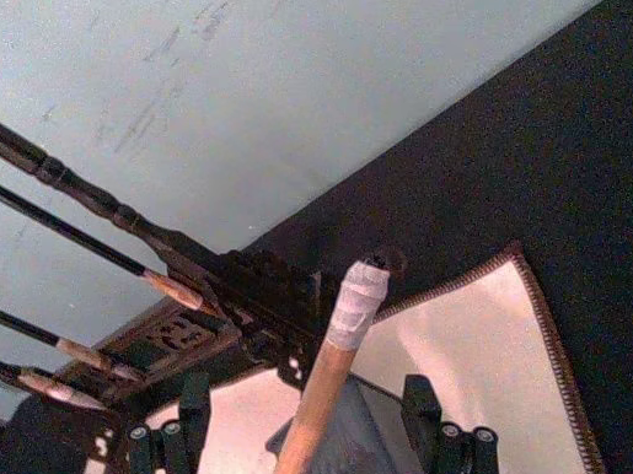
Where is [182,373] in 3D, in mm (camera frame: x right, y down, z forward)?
(-126, 129, 447)

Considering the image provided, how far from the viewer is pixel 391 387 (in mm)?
277

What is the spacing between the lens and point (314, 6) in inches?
12.73

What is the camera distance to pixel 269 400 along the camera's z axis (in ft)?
1.130

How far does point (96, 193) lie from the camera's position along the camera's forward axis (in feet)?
0.755

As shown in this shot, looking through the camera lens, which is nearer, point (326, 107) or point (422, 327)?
point (422, 327)

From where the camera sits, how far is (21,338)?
0.682 meters

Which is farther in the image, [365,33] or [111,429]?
[111,429]

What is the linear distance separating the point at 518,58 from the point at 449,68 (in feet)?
0.152

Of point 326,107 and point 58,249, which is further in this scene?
point 58,249

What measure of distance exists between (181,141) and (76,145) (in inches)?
3.76

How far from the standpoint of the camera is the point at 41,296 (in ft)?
1.957

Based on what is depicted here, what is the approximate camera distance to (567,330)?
0.225m

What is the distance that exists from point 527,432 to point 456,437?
0.308ft

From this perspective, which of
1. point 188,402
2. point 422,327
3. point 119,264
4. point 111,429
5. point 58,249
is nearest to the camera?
point 188,402

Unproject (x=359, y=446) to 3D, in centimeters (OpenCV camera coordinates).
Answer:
(1.8, 9.0, 20.8)

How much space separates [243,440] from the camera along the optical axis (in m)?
0.343

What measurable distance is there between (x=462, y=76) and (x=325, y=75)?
10.1cm

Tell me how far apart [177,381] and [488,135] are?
0.342 metres

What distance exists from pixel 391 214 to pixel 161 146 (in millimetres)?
207

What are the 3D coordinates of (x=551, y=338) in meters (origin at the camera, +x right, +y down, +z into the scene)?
(0.105, 0.046, 0.224)

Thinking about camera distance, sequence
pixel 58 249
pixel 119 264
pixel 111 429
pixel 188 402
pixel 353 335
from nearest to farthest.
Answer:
pixel 188 402, pixel 353 335, pixel 119 264, pixel 111 429, pixel 58 249

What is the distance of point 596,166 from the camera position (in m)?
0.258
